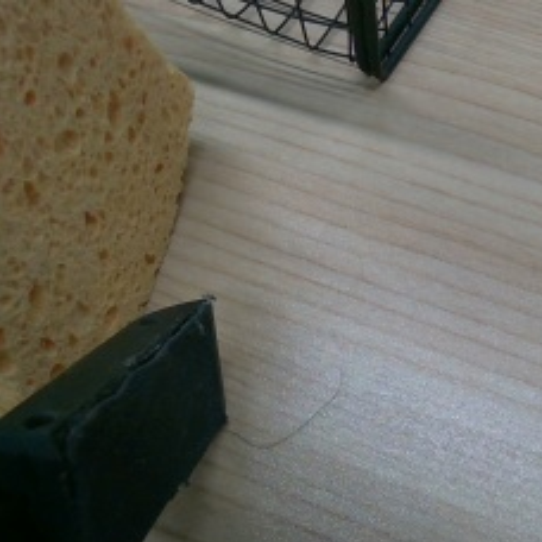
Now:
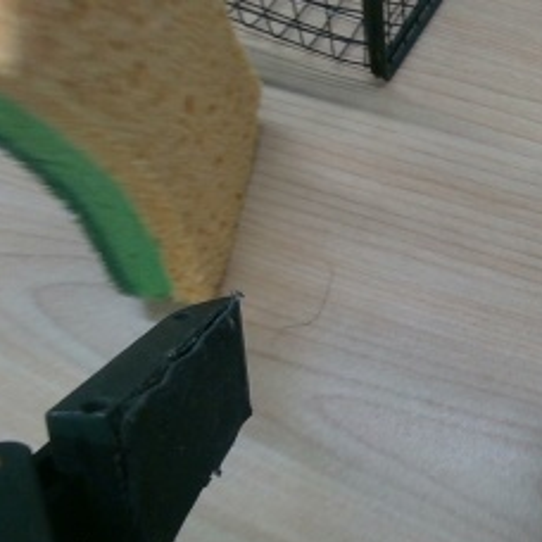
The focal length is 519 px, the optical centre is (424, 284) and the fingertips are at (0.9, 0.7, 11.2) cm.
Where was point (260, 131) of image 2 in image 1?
[194, 155]
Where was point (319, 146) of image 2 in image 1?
[279, 177]
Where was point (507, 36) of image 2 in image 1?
out of view
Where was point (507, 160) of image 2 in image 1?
out of view
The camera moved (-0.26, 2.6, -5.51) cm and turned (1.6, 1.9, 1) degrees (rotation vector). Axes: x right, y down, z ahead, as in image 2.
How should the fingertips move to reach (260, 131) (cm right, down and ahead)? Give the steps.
In image 1: (194, 155)
Lens distortion: small
Without the rotation = (194, 155) rotated by (-1.6, -1.9, -1) degrees = (173, 173)
Disparity in x = 173 − 260 = -87 px
Pixels from centre = 173 − 424 = -251 px
Depth = (focal length × move right − pixels from centre × move ahead) / disparity = (519 × (-0.26) − (-251) × (-5.51)) / (-87) = (-134.94 − 1383.01) / (-87) = -1517.95 / (-87) = 17.4 cm
Right of the camera = (x − centre x) × depth / focal length = (260 − 424) × 17.4 / 519 = -5.5 cm
Down from the camera = (y − centre y) × depth / focal length = (131 − 284) × 17.4 / 519 = -5.1 cm
From the fingertips = (right, down, depth) − fingertips = (-5.5, -5.1, 17.4) − (0.9, 0.7, 11.2) = (-6.4, -5.8, 6.2) cm
Between the fingers? no
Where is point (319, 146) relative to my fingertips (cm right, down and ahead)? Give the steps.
In image 1: (279, 177)
Lens distortion: small
Without the rotation = (279, 177) rotated by (-1.6, -1.9, -1) degrees = (259, 194)
Disparity in x = 259 − 319 = -60 px
Pixels from centre = 259 − 424 = -165 px
Depth = (focal length × move right − pixels from centre × move ahead) / disparity = (519 × (-0.26) − (-165) × (-5.51)) / (-60) = (-134.94 − 909.15) / (-60) = -1044.09 / (-60) = 17.4 cm
Right of the camera = (x − centre x) × depth / focal length = (319 − 424) × 17.4 / 519 = -3.5 cm
Down from the camera = (y − centre y) × depth / focal length = (146 − 284) × 17.4 / 519 = -4.6 cm
From the fingertips = (right, down, depth) − fingertips = (-3.5, -4.6, 17.4) − (0.9, 0.7, 11.2) = (-4.4, -5.3, 6.2) cm
Between the fingers? no
